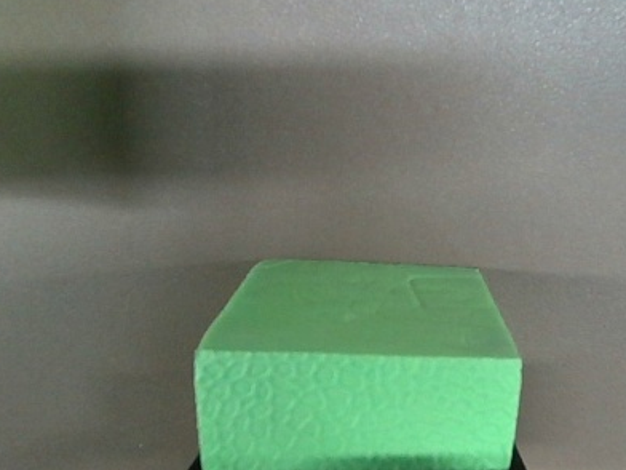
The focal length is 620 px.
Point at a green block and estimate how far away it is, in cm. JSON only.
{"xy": [360, 384], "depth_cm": 11.2}
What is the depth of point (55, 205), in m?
0.163
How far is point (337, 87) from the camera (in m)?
0.155
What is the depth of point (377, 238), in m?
0.166
